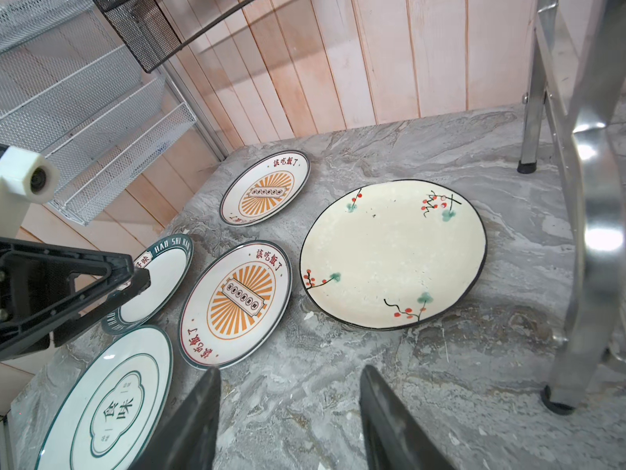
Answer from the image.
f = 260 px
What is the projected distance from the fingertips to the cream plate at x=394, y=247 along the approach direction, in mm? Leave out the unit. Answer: 197
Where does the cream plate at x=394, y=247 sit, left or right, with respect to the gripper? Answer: right
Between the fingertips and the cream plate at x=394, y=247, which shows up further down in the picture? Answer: the fingertips
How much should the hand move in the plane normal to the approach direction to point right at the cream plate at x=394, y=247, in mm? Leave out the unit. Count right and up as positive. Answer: [124, -63]
